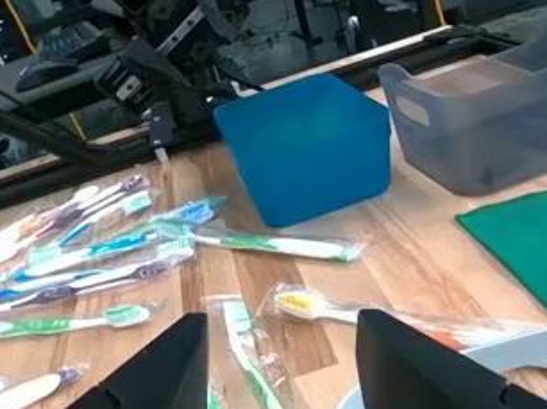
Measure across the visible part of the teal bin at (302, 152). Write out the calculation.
Physical size ≈ 12.5 cm
Edges: (238, 171), (388, 121)
Size in pixels = √((388 - 238)² + (171 - 121)²) = 158 px
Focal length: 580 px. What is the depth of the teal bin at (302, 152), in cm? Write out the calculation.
Distance = focal length × physical size / size in pixels = 580 × 12.5 / 158 = 45.9 cm
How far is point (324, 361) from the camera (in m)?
0.325
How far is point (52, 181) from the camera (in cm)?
72.6
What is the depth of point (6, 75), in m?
1.173
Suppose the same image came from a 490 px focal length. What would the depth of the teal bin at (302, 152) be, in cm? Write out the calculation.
Distance = focal length × physical size / size in pixels = 490 × 12.5 / 158 = 38.8 cm
